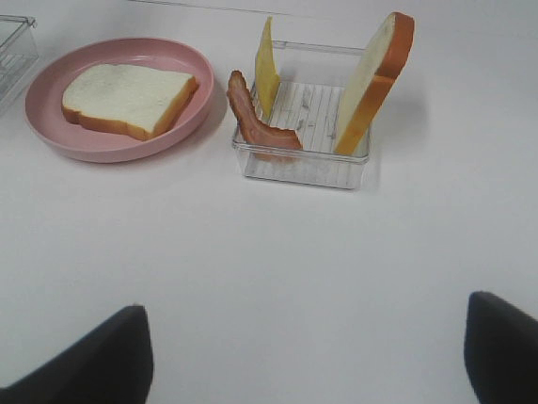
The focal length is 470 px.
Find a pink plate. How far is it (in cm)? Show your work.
Location: (80, 143)
Endpoints: (25, 113), (212, 86)
Size in the image = sqrt((212 - 25)^2 + (113 - 86)^2) = 189 px
Physical size ≈ 19.7 cm
Distance from the camera = focal length * physical size / size in the image = 470 * 19.7 / 189 = 49.0 cm
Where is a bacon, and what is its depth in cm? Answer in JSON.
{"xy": [256, 132], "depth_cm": 46.5}
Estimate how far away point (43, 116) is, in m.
0.518
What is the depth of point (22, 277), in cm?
40.5
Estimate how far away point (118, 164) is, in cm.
49.2
